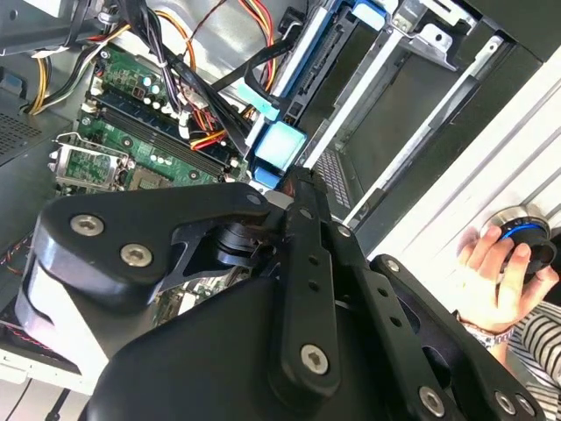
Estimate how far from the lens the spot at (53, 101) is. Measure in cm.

33.1

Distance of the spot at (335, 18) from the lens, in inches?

7.2

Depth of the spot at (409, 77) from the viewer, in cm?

28.3

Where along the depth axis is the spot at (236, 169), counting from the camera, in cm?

36.5

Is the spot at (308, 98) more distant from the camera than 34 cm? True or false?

False.

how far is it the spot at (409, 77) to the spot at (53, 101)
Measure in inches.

12.9

